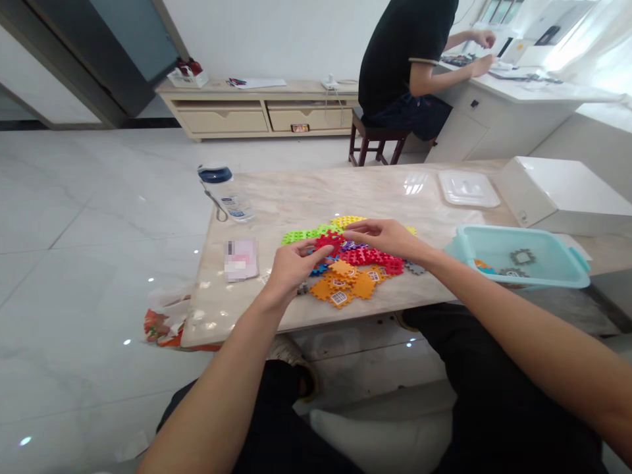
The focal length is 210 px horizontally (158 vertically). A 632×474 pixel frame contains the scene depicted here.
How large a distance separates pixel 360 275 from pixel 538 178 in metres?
0.686

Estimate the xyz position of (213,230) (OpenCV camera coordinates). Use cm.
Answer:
(-28.3, -2.5, 63.3)

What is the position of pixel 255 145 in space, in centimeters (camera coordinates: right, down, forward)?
(-46.7, -96.6, 172.0)

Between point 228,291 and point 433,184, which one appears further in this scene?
point 433,184

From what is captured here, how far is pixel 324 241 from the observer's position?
1.254 ft

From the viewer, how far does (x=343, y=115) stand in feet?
5.179

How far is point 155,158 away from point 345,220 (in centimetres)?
181.3

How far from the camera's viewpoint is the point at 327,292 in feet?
1.580

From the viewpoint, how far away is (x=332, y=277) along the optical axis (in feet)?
1.645

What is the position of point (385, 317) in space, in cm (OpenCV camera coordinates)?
(29.3, 44.6, 85.3)

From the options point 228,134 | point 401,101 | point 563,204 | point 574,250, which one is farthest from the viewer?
point 228,134

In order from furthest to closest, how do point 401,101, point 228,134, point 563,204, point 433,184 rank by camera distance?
point 228,134, point 401,101, point 433,184, point 563,204

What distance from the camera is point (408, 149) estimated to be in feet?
4.634

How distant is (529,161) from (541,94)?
40.1cm

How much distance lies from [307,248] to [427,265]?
210 millimetres

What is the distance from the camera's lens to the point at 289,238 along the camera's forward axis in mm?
580

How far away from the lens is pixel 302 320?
0.453 metres

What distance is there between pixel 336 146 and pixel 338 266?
1.572 meters

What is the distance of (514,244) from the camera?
0.525m

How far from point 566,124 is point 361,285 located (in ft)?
4.241

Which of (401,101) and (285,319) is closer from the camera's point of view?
(285,319)

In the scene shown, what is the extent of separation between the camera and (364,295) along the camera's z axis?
1.548 feet

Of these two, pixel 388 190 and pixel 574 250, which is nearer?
pixel 574 250
